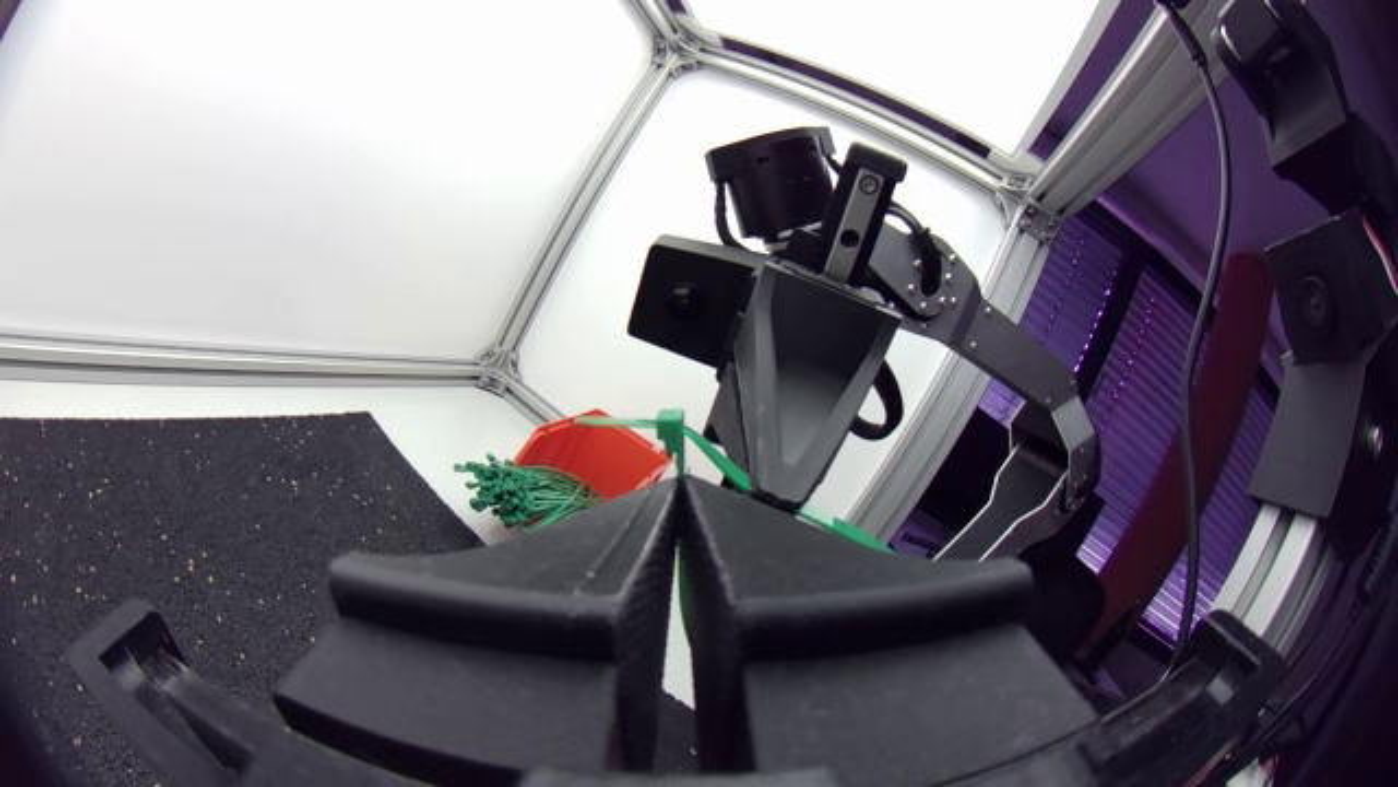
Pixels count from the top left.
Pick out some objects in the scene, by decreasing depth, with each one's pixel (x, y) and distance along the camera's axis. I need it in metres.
purple window blind: [1064, 311], 1.945 m
red plastic bin: [614, 462], 0.730 m

